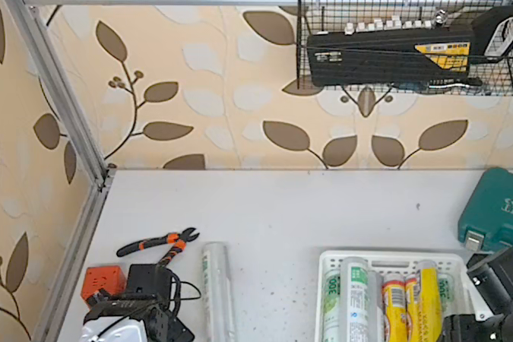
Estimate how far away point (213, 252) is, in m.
1.050
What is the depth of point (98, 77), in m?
1.086
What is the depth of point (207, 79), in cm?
108.6
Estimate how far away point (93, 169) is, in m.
1.237
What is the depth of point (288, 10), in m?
0.970
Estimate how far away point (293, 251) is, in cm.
108.9
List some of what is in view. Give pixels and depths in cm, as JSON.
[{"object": "black yellow tool box", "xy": [447, 45], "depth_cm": 82.2}]
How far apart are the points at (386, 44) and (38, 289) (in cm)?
78.0
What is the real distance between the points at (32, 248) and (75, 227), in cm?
17.9
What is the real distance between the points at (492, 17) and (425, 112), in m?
0.317
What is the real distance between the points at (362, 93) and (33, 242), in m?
0.677
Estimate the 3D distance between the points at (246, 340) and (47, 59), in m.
0.629
